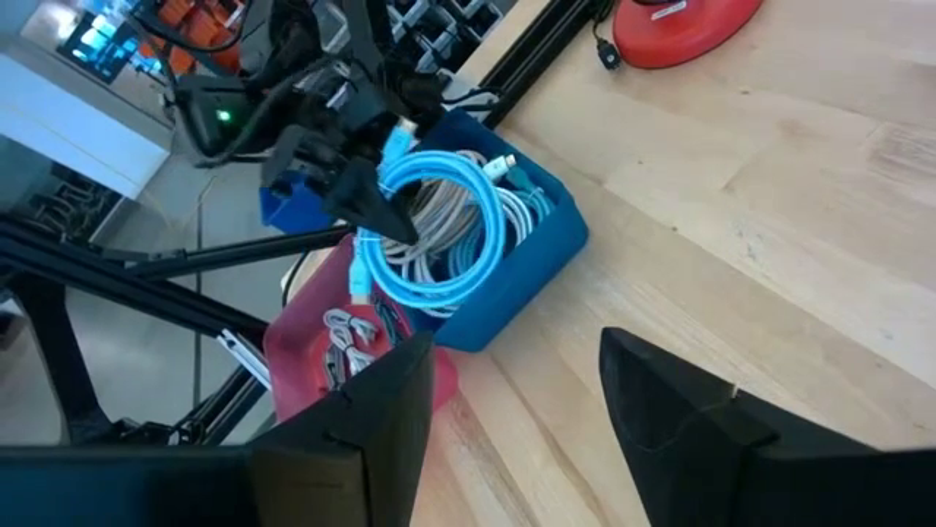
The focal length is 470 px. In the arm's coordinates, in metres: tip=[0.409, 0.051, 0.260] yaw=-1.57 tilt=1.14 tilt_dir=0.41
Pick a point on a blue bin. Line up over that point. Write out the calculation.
Blue bin: pixel (534, 262)
Going straight down, the gripper lands at: (781, 502)
Gap right in the picture ≈ -0.118 m
Gap up in the picture ≈ 0.198 m
Picture right, in the arm's axes = (cos(yaw), sin(yaw)) = (cos(-1.57), sin(-1.57)) = (0.001, -1.000)
Picture up, in the arm's axes = (-sin(yaw), cos(yaw)) = (1.000, 0.001)
Move = gap right · picture right + gap up · picture up = -0.118 · (0.001, -1.000) + 0.198 · (1.000, 0.001) = (0.198, 0.118) m
Goal = tip + move = (0.409, 0.051) + (0.198, 0.118) = (0.607, 0.169) m
Length of the move = √(0.198² + 0.118²) = 0.230 m
Lined up before the move (within 0.02 m)? 0.230 ≥ 0.02, so no
